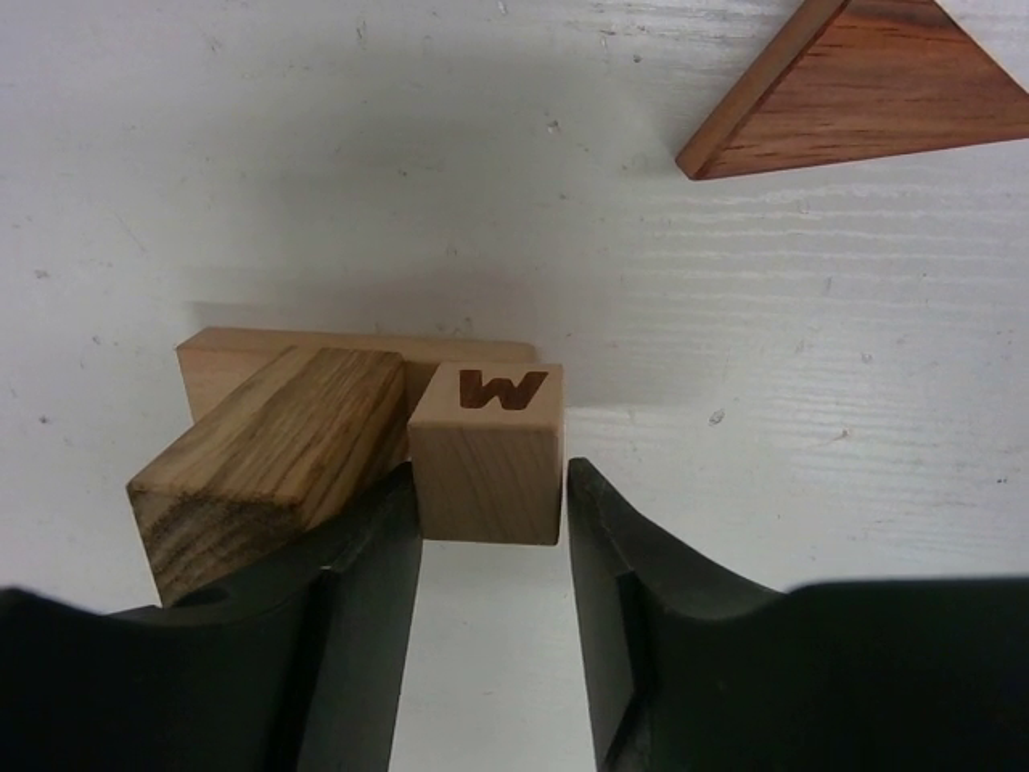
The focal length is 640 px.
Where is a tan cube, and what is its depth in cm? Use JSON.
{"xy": [487, 422], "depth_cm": 12.4}
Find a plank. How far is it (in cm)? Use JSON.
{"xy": [269, 465], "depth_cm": 10.4}
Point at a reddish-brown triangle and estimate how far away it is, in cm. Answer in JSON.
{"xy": [862, 79], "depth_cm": 10.0}
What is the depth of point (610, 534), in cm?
9.5
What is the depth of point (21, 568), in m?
0.221
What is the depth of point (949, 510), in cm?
16.8
